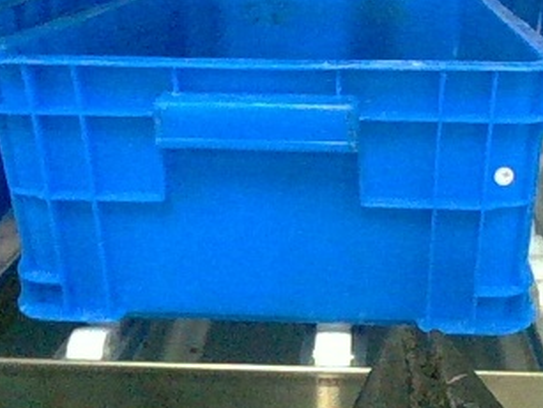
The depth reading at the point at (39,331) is 46.6 cm.
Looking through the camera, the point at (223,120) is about 36.0 cm away.
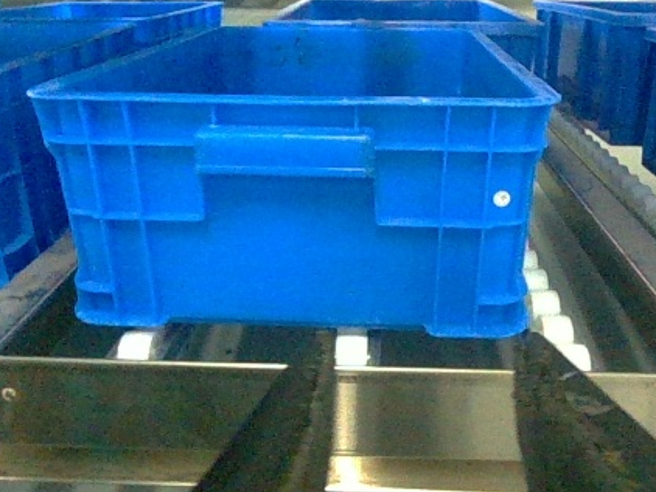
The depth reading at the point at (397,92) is 76.3 cm.
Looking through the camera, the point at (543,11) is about 105.2 cm away.
